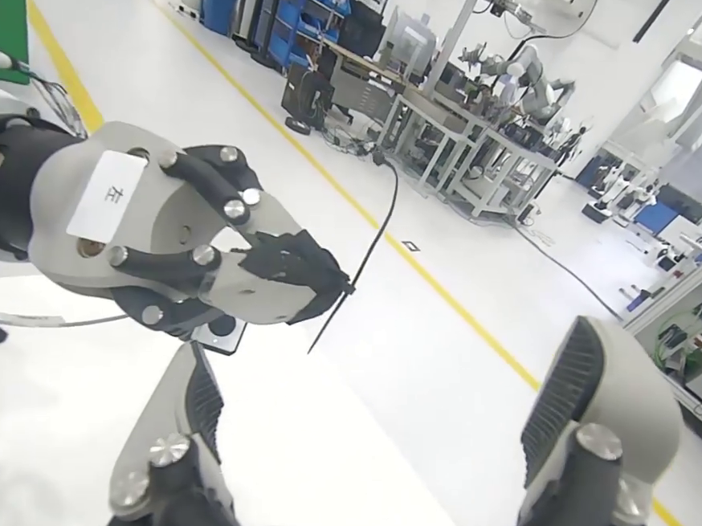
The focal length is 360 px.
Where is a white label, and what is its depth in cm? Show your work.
Location: (108, 193)
Endpoints: (87, 238), (127, 153)
Size in the image = sqrt((127 - 87)^2 + (238 - 153)^2) = 94 px
Real size: about 3.8 cm
Distance = focal length * real size / size in the image = 360 * 3.8 / 94 = 14.6 cm
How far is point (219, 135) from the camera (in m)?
2.62
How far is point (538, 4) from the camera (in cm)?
423.8
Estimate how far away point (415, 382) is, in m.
1.66
